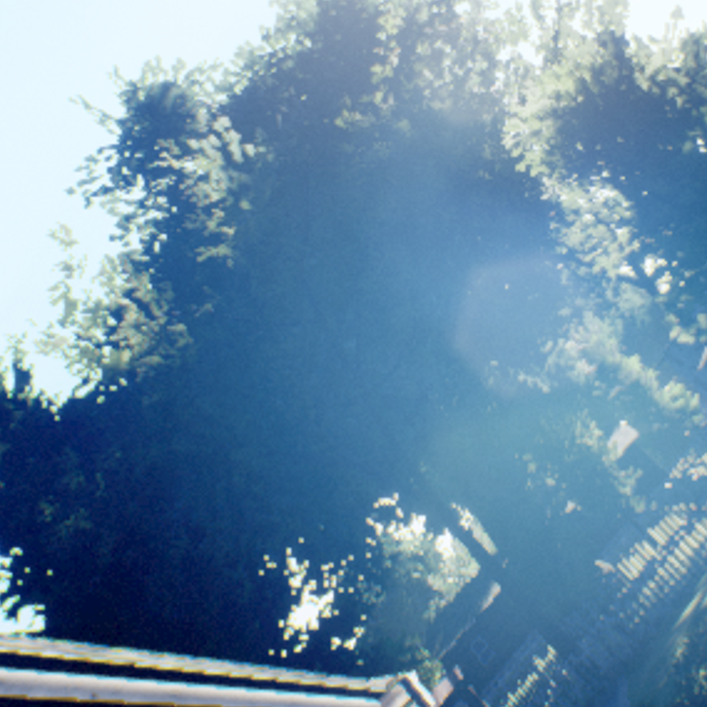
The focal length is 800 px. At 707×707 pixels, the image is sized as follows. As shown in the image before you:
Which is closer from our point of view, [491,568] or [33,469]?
[491,568]

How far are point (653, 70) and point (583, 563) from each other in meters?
19.3

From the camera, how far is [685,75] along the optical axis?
986 cm

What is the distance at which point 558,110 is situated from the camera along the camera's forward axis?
10.2 m

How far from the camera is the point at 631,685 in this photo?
20141mm

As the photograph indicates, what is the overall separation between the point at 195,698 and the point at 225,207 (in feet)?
58.1

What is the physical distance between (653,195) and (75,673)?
8.02 meters

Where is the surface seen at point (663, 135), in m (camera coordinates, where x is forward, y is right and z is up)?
(9.37, 3.95, 2.77)

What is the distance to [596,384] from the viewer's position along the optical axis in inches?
3019

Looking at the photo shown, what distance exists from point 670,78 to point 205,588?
26.9 m

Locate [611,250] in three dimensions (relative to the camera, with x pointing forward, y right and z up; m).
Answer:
(11.12, 3.76, 1.52)

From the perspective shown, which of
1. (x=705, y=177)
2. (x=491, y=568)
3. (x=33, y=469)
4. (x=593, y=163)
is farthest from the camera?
(x=33, y=469)

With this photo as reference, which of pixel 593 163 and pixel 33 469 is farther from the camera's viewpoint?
pixel 33 469

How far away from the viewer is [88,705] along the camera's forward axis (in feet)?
14.0

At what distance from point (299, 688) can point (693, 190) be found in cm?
717

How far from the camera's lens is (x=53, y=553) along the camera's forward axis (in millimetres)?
33035

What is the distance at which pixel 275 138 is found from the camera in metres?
39.1

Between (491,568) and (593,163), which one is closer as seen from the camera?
(593,163)

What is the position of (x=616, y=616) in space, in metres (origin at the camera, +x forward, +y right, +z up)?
(22.28, 7.14, -6.73)

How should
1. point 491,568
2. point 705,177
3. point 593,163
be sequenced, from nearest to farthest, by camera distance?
point 705,177 → point 593,163 → point 491,568

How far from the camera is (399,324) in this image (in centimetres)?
2544

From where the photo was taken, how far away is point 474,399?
76.9m

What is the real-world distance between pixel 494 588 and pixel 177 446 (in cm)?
4184
